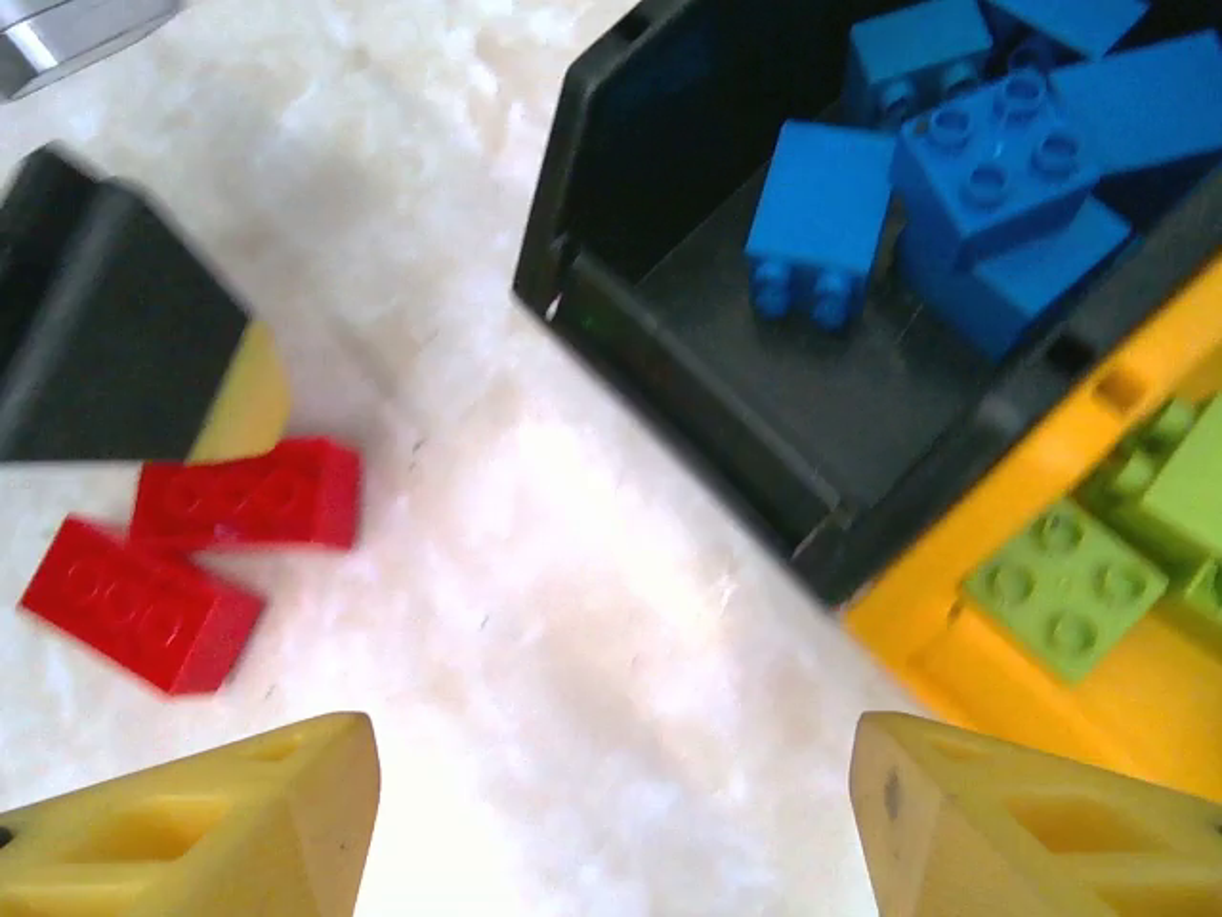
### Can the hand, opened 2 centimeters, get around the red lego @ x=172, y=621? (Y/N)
N

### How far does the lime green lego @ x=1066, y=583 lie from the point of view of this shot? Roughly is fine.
Relative to the camera, the lime green lego @ x=1066, y=583 sits at a depth of 17 centimeters.

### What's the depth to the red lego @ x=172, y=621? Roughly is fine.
Looking through the camera, the red lego @ x=172, y=621 is about 21 centimeters away.

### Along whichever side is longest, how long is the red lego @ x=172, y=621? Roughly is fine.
At its longest, the red lego @ x=172, y=621 measures roughly 7 centimeters.

